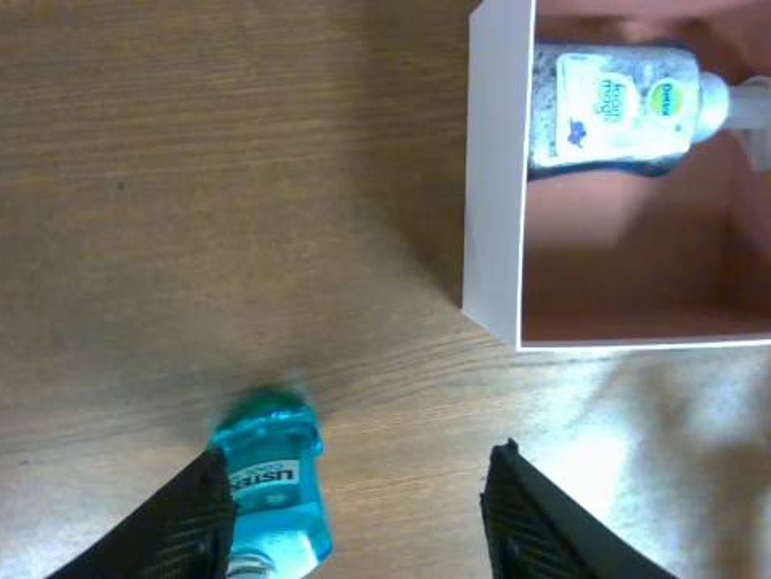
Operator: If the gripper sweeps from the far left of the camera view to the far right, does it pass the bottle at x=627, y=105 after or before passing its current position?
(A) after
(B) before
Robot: A
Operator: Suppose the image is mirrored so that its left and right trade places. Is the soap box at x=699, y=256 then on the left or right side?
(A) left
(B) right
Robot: A
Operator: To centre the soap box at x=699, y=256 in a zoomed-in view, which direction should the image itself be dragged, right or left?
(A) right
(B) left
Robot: B
